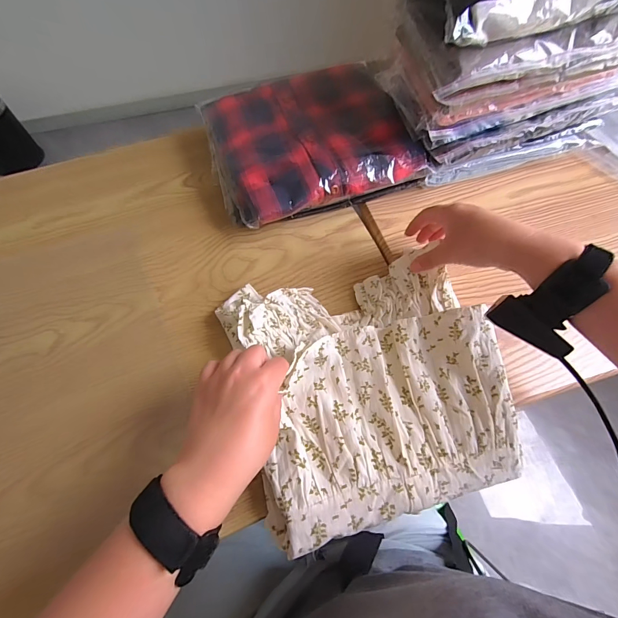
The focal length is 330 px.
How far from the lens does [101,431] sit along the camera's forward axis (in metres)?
0.348

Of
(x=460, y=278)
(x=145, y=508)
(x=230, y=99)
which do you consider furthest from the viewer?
(x=230, y=99)

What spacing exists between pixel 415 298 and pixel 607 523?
110.9cm

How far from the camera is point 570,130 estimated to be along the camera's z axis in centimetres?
49.6

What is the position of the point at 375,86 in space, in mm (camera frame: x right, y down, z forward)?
(103, -343, 511)

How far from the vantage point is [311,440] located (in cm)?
32.4

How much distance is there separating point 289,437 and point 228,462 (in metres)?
0.088

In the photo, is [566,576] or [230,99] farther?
[566,576]

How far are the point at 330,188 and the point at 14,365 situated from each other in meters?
0.429

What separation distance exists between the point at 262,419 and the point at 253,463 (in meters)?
0.032

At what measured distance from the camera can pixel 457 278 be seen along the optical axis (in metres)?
0.434

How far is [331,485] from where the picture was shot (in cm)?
30.4

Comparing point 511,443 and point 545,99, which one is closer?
point 511,443

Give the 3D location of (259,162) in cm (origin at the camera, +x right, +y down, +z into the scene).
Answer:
(-6.7, -19.7, 44.7)

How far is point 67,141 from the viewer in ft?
5.757

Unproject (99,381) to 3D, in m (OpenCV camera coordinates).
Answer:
(-0.236, 0.081, 0.372)

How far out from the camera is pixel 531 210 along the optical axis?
0.492 metres

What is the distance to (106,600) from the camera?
192mm

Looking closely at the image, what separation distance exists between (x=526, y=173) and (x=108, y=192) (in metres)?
0.662

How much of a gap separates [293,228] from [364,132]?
0.552 ft

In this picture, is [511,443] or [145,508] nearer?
[145,508]

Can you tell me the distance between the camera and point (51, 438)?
0.339 metres

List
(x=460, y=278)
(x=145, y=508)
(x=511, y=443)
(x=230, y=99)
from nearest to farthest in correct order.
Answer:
1. (x=145, y=508)
2. (x=511, y=443)
3. (x=460, y=278)
4. (x=230, y=99)
